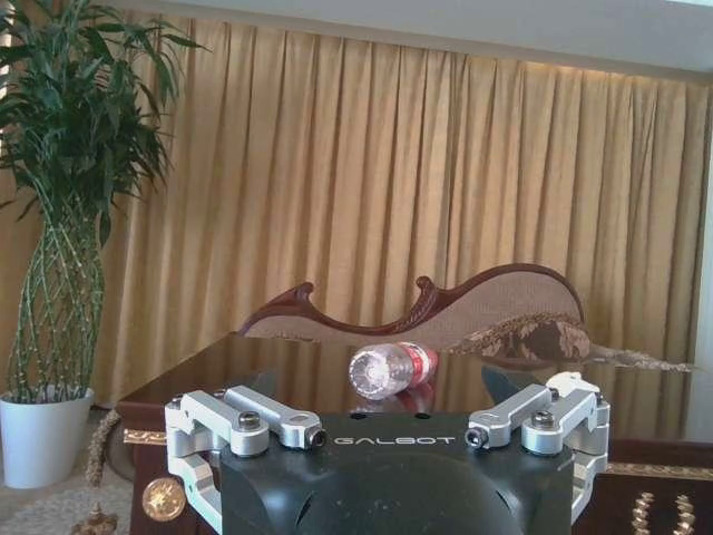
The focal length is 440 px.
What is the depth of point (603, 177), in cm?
279.9
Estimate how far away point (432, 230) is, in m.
2.624
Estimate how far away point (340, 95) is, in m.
2.643
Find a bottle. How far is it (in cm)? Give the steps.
Position in the image: (384, 368)
Endpoints: (390, 344), (397, 392)
Size in the image = √((397 − 390)² + (392 − 344)²) = 49 px
True size ≈ 5.9 cm
Distance = focal length × true size ÷ size in the image = 440 × 5.9 ÷ 49 = 53.0 cm
